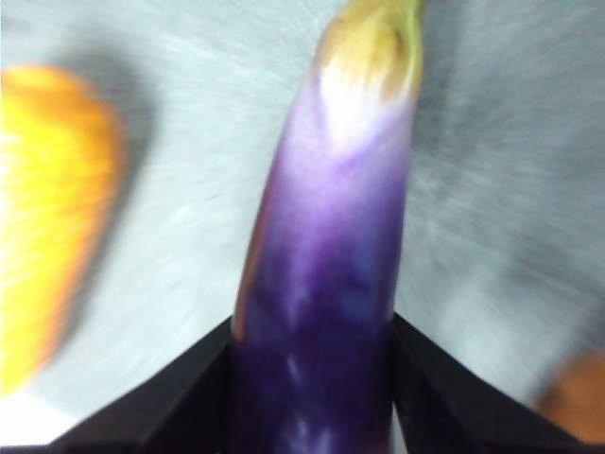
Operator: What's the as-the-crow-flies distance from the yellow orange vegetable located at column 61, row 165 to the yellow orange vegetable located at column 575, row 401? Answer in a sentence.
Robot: The direct distance between the yellow orange vegetable located at column 61, row 165 and the yellow orange vegetable located at column 575, row 401 works out to 171 mm.
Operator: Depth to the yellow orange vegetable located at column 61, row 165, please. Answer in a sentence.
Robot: The distance between the camera and the yellow orange vegetable located at column 61, row 165 comes out to 120 mm.
